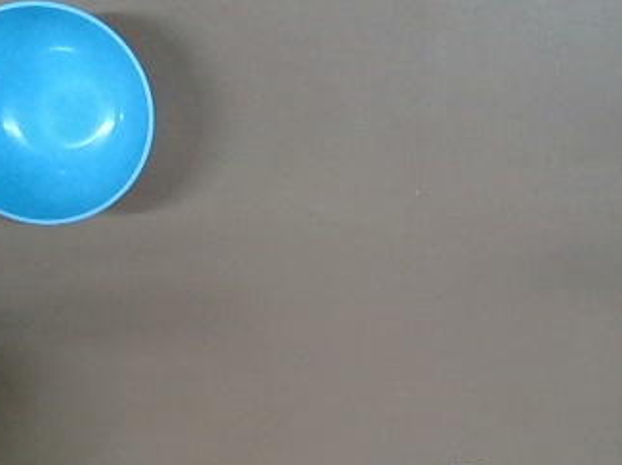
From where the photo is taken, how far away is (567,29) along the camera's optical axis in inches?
19.57

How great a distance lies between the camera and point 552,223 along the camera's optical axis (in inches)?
20.86

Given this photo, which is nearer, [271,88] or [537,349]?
[271,88]

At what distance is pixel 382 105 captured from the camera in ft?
1.646

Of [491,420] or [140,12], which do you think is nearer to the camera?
[140,12]

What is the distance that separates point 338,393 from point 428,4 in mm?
283

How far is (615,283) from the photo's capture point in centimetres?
54.4

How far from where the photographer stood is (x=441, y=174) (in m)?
0.516

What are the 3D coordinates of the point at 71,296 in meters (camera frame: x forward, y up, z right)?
(0.521, -0.045, -0.170)

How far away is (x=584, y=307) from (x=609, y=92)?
15.6 centimetres

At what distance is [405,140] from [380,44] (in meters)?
0.067

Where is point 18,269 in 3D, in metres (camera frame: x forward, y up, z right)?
(0.514, -0.026, -0.206)

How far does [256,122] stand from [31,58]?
152 mm

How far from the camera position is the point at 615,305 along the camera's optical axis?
54.8cm

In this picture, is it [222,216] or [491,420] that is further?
[491,420]

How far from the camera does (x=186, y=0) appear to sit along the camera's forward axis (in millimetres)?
477

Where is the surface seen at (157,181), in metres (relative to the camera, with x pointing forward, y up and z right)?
(0.505, 0.035, -0.106)

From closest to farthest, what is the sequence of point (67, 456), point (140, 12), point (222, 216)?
point (140, 12) < point (222, 216) < point (67, 456)

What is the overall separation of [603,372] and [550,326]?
0.057 metres

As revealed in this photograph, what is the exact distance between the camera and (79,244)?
20.17 inches

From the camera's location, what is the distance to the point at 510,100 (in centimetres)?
50.6

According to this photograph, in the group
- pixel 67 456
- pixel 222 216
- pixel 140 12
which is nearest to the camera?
pixel 140 12

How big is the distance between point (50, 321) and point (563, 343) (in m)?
0.374
